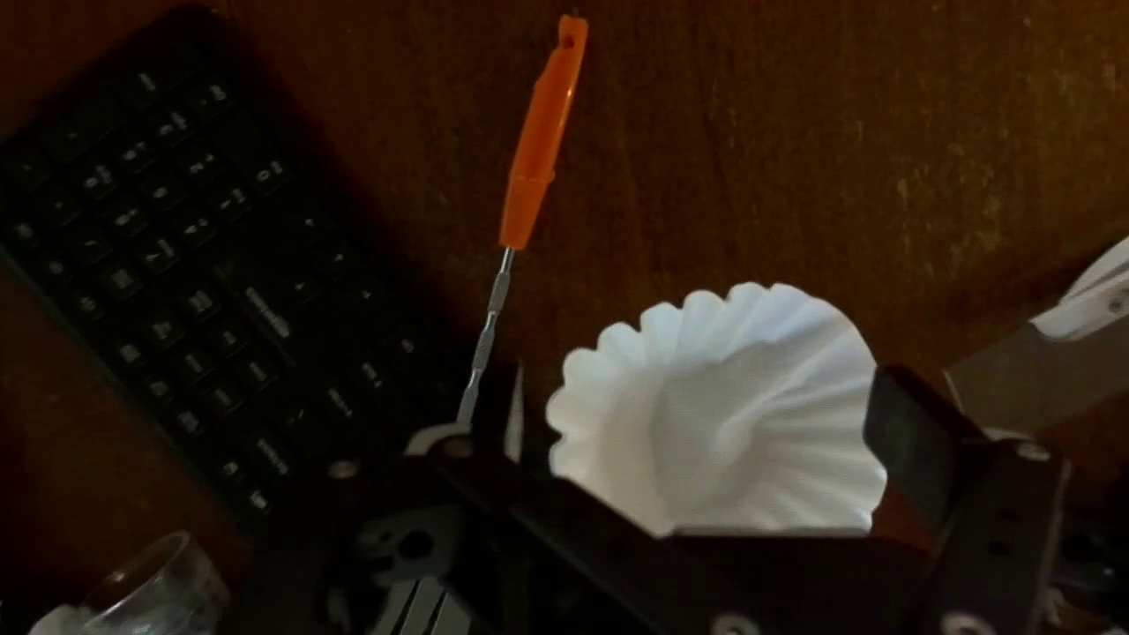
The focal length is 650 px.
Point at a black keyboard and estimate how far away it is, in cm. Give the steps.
Location: (182, 241)
Endpoints: (102, 365), (340, 193)
Size in pixels = sqrt((340 - 102)^2 + (365 - 193)^2) = 294 px
Physical size ≈ 12.6 cm
Distance = focal length * physical size / size in pixels = 650 * 12.6 / 294 = 27.9 cm
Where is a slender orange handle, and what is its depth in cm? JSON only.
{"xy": [531, 173], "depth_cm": 27.8}
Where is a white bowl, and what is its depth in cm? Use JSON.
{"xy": [707, 411], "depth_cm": 31.1}
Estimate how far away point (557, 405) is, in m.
0.264
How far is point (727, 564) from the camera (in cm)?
9.0
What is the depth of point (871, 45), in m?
0.291
